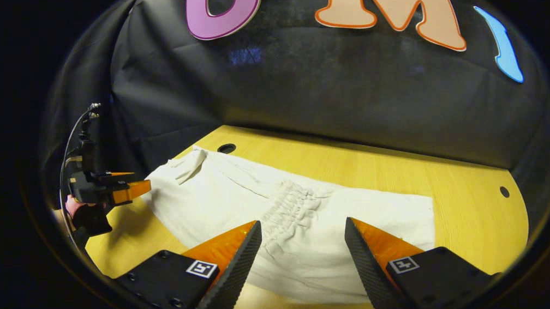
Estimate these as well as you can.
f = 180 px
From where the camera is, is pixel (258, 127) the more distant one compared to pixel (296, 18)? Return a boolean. true
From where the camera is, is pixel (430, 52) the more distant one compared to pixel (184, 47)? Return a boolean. false
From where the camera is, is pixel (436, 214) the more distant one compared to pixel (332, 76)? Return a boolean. false
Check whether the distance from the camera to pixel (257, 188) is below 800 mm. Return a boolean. true
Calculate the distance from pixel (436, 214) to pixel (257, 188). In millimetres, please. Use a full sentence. The 3D distance between pixel (436, 214) and pixel (257, 188) comes to 391 mm.
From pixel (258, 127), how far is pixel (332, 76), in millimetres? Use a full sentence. The Euclidean distance from pixel (258, 127) to pixel (332, 76) measures 312 mm.
